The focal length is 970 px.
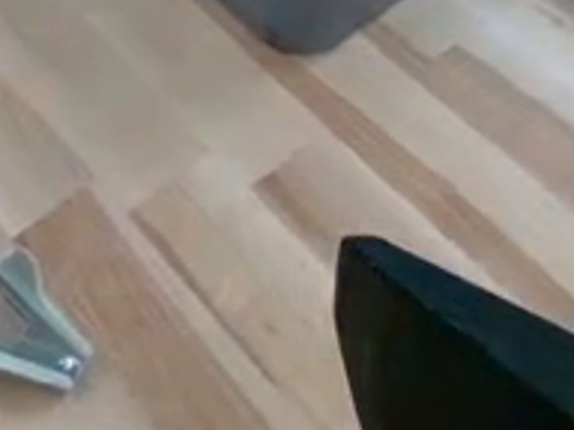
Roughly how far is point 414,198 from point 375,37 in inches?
3.17

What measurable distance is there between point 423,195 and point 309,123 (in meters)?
0.055

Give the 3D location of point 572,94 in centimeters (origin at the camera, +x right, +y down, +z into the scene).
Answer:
(11.4, -5.1, 43.3)

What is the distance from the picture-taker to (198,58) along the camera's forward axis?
0.438m

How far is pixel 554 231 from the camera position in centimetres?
40.5

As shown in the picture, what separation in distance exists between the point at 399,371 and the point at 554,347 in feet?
0.053

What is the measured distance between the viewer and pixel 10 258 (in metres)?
0.367

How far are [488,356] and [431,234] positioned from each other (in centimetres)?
32.2

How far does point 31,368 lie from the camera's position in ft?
1.167

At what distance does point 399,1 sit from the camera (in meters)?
0.453

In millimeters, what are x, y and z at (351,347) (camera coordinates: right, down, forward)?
(6, 14, 108)

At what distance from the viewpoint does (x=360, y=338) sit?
104 millimetres

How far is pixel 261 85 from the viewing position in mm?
433

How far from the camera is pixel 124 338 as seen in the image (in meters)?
0.379

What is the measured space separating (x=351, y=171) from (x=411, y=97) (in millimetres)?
45

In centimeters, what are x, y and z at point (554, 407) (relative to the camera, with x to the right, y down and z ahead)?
(1.8, 1.3, 7.5)

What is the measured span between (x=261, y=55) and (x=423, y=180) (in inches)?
3.53

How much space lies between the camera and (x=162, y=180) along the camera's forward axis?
410 mm
